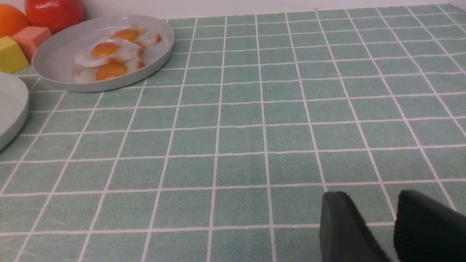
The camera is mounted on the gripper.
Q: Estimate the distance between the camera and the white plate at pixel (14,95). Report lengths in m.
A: Approximately 0.390 metres.
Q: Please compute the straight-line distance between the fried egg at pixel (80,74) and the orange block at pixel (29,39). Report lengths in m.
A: Approximately 0.097 metres.
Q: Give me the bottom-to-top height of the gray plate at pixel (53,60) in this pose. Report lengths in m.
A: Approximately 0.019 metres.
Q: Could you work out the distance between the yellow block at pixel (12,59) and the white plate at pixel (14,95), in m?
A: Approximately 0.083 metres.
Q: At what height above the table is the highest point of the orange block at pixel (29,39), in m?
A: Approximately 0.038 metres.
